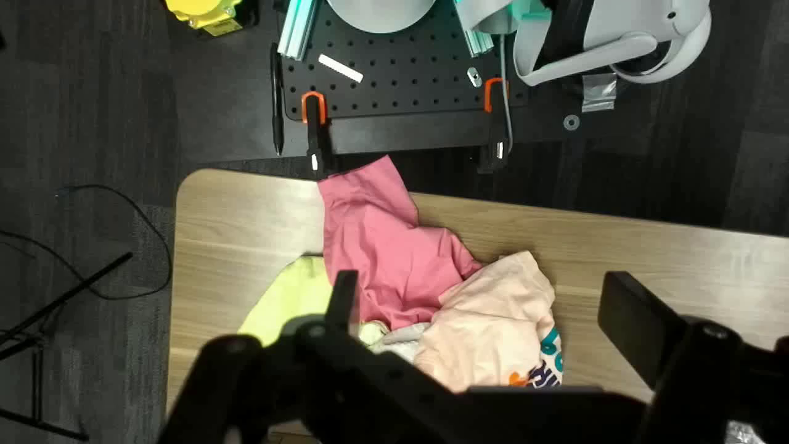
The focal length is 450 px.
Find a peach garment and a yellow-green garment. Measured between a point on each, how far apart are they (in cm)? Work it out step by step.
Peach garment: pixel (481, 347), depth: about 57.5 cm
Yellow-green garment: pixel (297, 295), depth: about 63.0 cm
Gap across the image: about 25.2 cm
Depth gap = 63.0 - 57.5 = 5.5 cm
Distance = sqrt(gap across the image^2 + depth gap^2) = sqrt(25.2^2 + 5.5^2) = 25.8 cm
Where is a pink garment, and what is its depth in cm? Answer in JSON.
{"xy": [412, 259], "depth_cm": 62.0}
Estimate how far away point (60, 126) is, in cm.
139.9
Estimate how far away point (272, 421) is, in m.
0.114
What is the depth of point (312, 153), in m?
0.548
